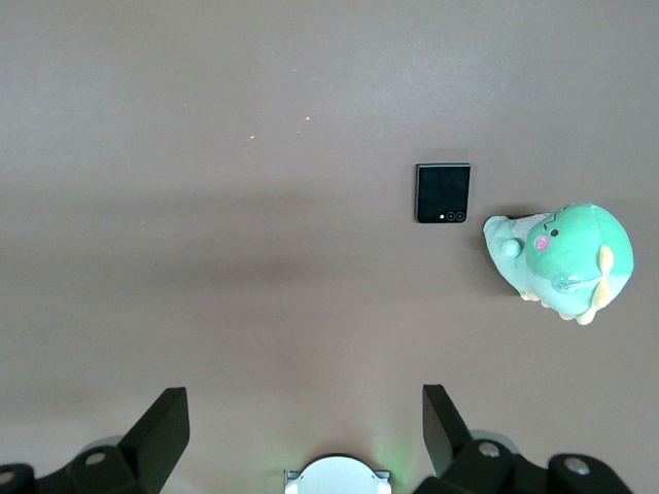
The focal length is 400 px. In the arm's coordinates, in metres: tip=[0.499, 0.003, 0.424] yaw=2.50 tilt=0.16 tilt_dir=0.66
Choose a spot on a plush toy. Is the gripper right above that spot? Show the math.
Plush toy: at (560, 259)
Going straight down, the gripper lands at: (333, 212)
Error right in the picture ≈ 0.248 m
Error up in the picture ≈ -0.024 m
Picture right, in the arm's axes = (cos(yaw), sin(yaw)) = (cos(2.50), sin(2.50)) = (-0.801, 0.598)
Picture up, in the arm's axes = (-sin(yaw), cos(yaw)) = (-0.598, -0.801)
Move = error right * picture right + error up * picture up = 0.248 * (-0.801, 0.598) + (-0.024) * (-0.598, -0.801) = (-0.184, 0.168) m
Goal = tip + move = (0.499, 0.003) + (-0.184, 0.168) = (0.315, 0.171) m
Length of the move = sqrt((-0.184)^2 + 0.168^2) = 0.249 m
Lined up (within 0.02 m)? 0.249 >= 0.02, so no
